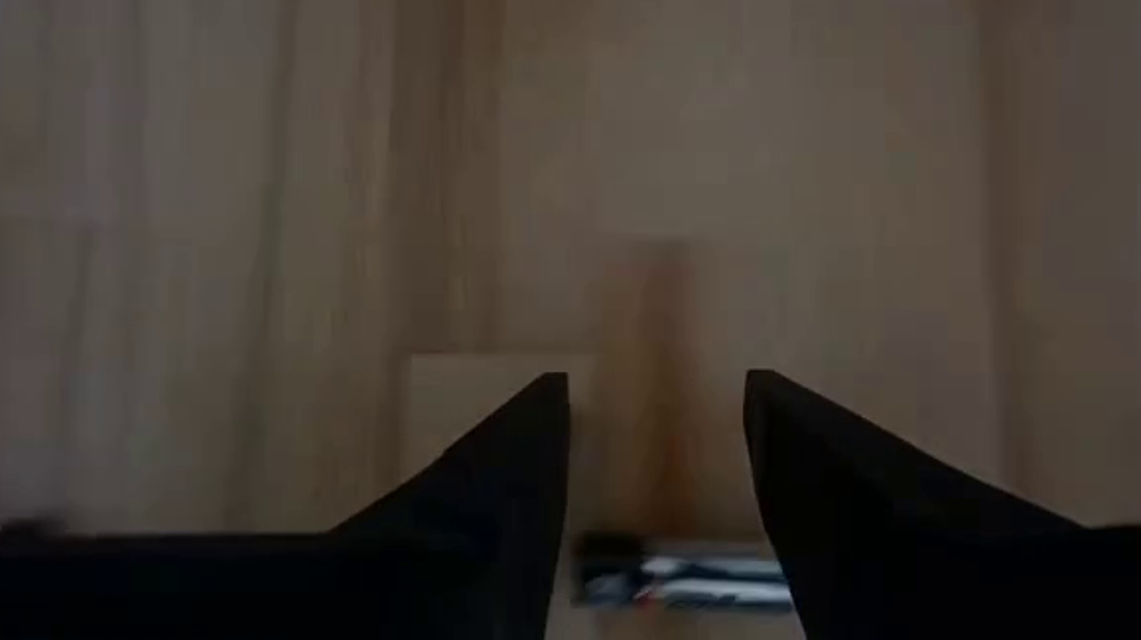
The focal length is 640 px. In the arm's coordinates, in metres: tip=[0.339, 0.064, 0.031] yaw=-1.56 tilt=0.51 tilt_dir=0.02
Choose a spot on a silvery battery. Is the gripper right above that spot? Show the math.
Silvery battery: pixel (684, 581)
Spot straight below the gripper: (653, 400)
Error right in the picture ~ 0.006 m
Error up in the picture ~ -0.035 m
Picture right, in the arm's axes = (cos(yaw), sin(yaw)) = (cos(-1.56), sin(-1.56)) = (0.011, -1.000)
Picture up, in the arm's axes = (-sin(yaw), cos(yaw)) = (1.000, 0.011)
Move = error right * picture right + error up * picture up = 0.006 * (0.011, -1.000) + (-0.035) * (1.000, 0.011) = (-0.035, -0.006) m
Target = tip + move = (0.339, 0.064) + (-0.035, -0.006) = (0.304, 0.058) m
Length of the move = sqrt((-0.035)**2 + (-0.006)**2) = 0.036 m
Lined up (within 0.02 m)? 0.036 >= 0.02, so no
